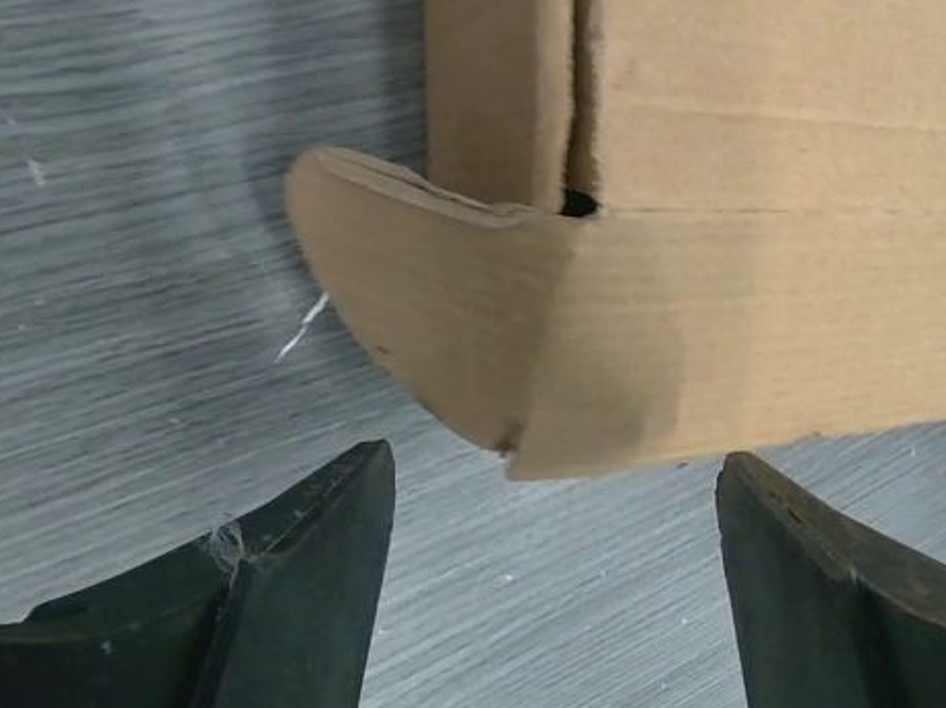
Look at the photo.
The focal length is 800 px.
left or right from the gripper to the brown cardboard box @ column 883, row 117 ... right
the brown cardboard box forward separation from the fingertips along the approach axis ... 5.4cm
